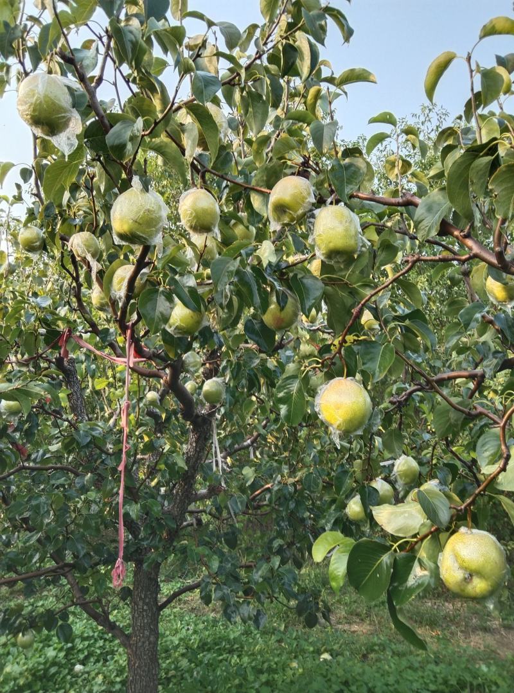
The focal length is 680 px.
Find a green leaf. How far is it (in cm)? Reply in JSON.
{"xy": [460, 184], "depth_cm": 100.2}
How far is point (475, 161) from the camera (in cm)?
97.9
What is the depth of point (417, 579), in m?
0.970
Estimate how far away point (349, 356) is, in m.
1.237
